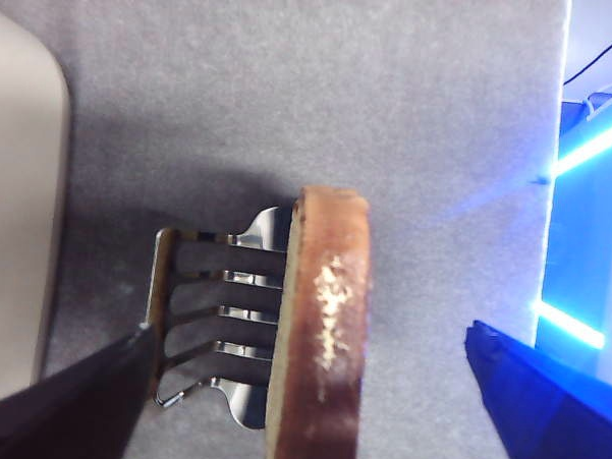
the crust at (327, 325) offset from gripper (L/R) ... right: 0.003 m
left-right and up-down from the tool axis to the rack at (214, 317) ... left: 0.053 m and down: 0.051 m
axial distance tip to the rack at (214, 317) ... 0.102 m
